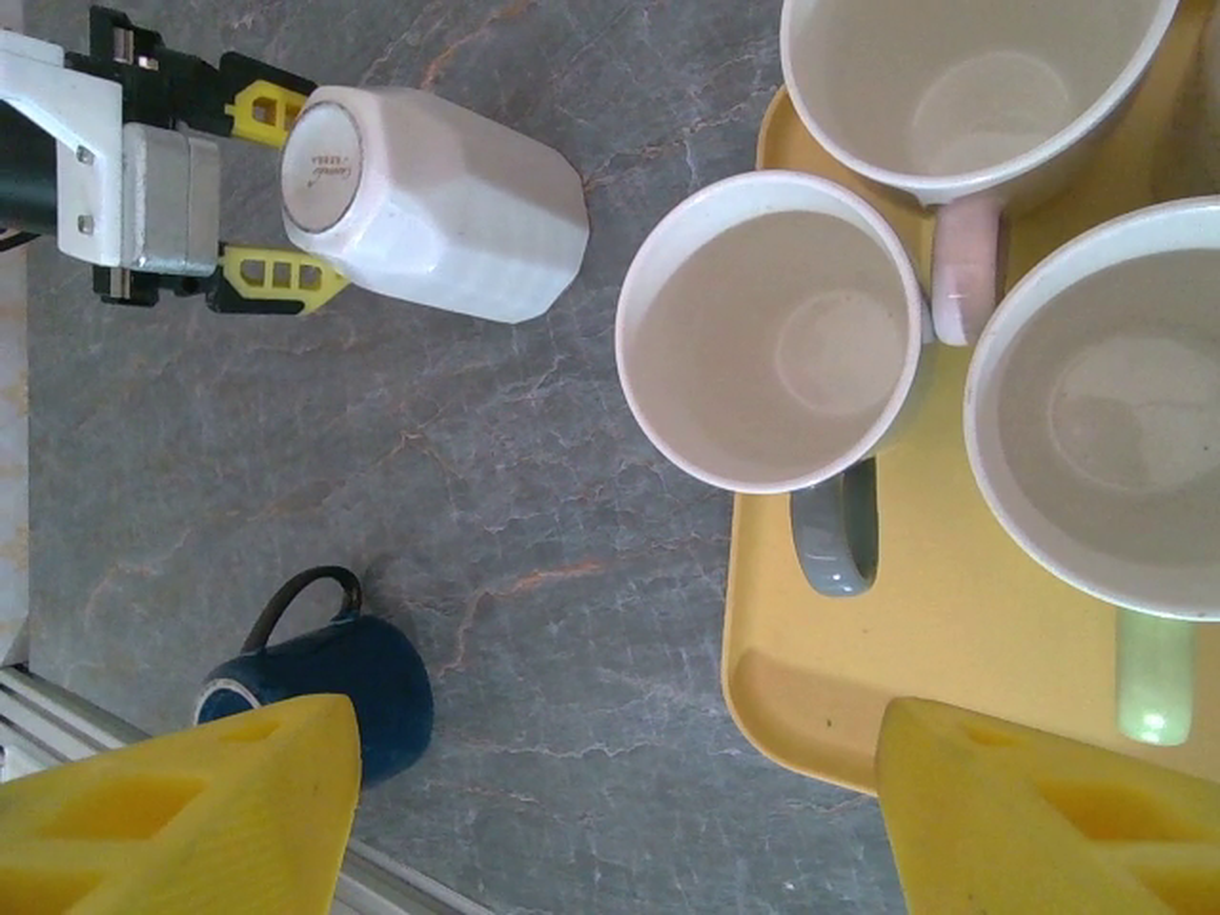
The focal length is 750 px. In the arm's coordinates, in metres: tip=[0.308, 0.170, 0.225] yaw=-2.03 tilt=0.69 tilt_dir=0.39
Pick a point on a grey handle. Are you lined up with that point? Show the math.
Grey handle: pixel (824, 540)
Spot straight below the gripper: (867, 571)
Gap right in the image ≈ -0.009 m
Gap up in the image ≈ 0.009 m
Image right, in the arm's axes = (cos(yaw), sin(yaw)) = (cos(-2.03), sin(-2.03)) = (-0.443, -0.896)
Image up, in the arm's axes = (-sin(yaw), cos(yaw)) = (0.896, -0.443)
Move = gap right * image right + gap up * image up = -0.009 * (-0.443, -0.896) + 0.009 * (0.896, -0.443) = (0.012, 0.004) m
New position = tip + move = (0.308, 0.170) + (0.012, 0.004) = (0.320, 0.174) m
Length of the move = sqrt(0.012^2 + 0.004^2) = 0.013 m
Lined up (within 0.02 m)? 0.013 < 0.02, so yes
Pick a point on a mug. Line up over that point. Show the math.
Mug: pixel (439, 201)
Spot straight below the gripper: (867, 571)
Gap right in the image ≈ -0.144 m
Gap up in the image ≈ 0.120 m
Image right, in the arm's axes = (cos(yaw), sin(yaw)) = (cos(-2.03), sin(-2.03)) = (-0.443, -0.896)
Image up, in the arm's axes = (-sin(yaw), cos(yaw)) = (0.896, -0.443)
Move = gap right * image right + gap up * image up = -0.144 * (-0.443, -0.896) + 0.120 * (0.896, -0.443) = (0.171, 0.076) m
New position = tip + move = (0.308, 0.170) + (0.171, 0.076) = (0.479, 0.246) m
Length of the move = sqrt(0.171^2 + 0.076^2) = 0.187 m
Lined up before moving (within 0.02 m)? 0.187 >= 0.02, so no
